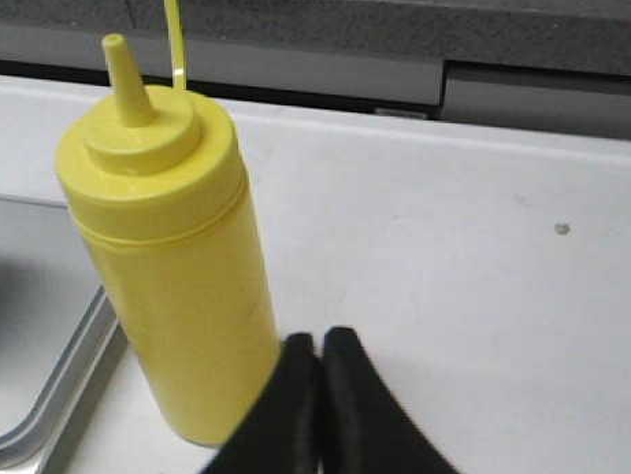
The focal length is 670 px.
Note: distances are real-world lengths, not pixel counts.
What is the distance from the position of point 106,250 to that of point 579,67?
32.5 centimetres

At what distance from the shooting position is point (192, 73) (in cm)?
52.0

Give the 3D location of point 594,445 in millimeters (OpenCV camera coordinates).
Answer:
(128, 95, 317)

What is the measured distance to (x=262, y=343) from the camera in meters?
0.290

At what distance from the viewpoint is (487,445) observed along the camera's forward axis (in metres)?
0.320

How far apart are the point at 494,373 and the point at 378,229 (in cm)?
11.4

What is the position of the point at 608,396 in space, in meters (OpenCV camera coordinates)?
(0.142, 0.077, 0.333)

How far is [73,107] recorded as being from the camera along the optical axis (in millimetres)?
522

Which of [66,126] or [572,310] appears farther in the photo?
[66,126]

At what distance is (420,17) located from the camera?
42.0cm

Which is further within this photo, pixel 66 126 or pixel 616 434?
pixel 66 126

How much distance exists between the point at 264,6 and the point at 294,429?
403 millimetres

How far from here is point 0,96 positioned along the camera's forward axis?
1.763 ft

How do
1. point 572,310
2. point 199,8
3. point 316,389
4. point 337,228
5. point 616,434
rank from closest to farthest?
point 316,389
point 616,434
point 572,310
point 337,228
point 199,8

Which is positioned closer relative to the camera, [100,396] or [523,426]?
[523,426]

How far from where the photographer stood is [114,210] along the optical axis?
20.8 centimetres

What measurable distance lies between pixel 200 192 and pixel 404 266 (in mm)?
206

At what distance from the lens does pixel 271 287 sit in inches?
15.38

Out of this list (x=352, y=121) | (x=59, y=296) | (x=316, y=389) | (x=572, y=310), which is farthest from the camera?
(x=352, y=121)

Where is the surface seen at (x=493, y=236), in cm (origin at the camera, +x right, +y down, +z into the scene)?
(10.7, -0.1, 40.7)

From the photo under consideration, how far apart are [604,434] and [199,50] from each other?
1.205ft

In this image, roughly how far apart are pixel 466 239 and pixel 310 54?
7.10 inches

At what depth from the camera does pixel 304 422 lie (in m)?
0.085
